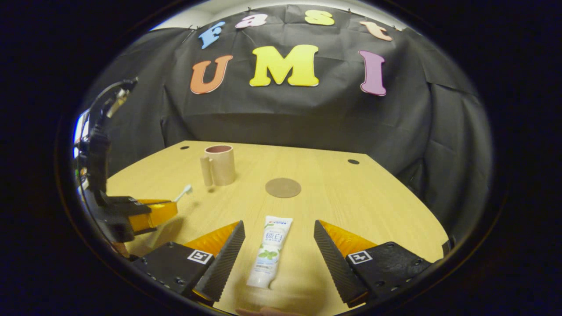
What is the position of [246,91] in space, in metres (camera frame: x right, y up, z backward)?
(-0.179, 0.393, -0.605)

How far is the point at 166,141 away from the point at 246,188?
0.97 m

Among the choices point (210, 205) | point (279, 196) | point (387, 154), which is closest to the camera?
point (210, 205)

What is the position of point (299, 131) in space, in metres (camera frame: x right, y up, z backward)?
(0.083, 0.161, -0.647)

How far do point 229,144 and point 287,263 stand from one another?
658mm

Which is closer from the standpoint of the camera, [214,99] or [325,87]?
[325,87]

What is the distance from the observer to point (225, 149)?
1.207 ft

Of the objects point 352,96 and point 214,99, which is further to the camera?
point 214,99

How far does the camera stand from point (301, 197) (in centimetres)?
31.4

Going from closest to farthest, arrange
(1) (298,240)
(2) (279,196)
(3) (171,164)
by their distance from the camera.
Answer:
(1) (298,240)
(2) (279,196)
(3) (171,164)

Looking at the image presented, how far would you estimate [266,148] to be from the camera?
0.65 m

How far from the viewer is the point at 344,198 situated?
30.8cm

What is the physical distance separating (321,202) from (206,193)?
27.3 centimetres

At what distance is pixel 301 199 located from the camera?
307 millimetres

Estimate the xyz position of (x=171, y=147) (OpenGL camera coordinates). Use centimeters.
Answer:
(-64.8, 9.5, -62.7)

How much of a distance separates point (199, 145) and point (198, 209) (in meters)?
0.53

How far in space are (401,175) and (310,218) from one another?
2.431ft

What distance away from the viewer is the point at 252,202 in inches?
11.40

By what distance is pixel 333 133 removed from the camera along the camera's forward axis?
0.62m

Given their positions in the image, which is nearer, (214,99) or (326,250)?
(326,250)

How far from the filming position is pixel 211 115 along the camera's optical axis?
2.171 feet

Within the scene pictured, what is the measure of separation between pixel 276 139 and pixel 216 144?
320 mm

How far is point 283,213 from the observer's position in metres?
0.26
